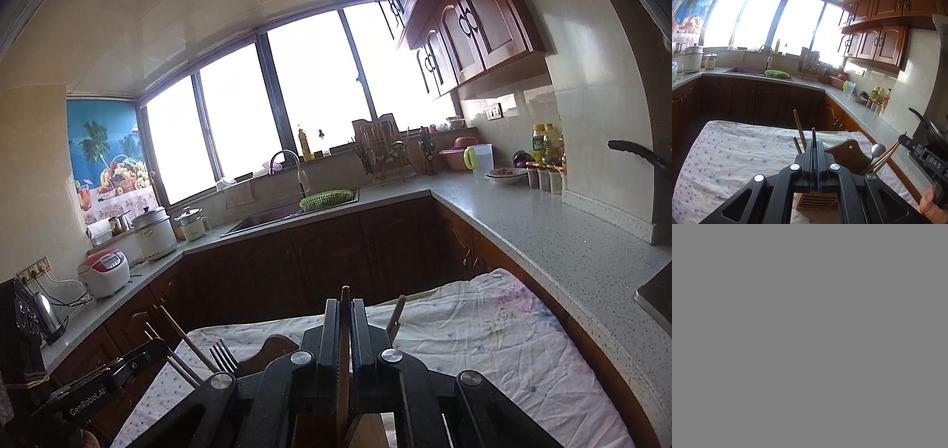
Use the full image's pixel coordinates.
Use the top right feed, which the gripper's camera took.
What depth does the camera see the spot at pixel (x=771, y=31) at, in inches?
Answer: 54.3 inches.
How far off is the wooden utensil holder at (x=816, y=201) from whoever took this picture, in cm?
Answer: 17.0 centimetres.
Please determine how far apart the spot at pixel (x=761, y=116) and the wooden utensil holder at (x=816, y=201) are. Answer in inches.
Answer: 45.7 inches.
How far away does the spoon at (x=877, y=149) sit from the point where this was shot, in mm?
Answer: 214 millimetres.
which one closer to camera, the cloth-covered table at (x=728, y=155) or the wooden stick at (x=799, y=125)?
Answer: The wooden stick.
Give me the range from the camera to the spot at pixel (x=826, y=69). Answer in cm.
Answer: 150.0 centimetres.
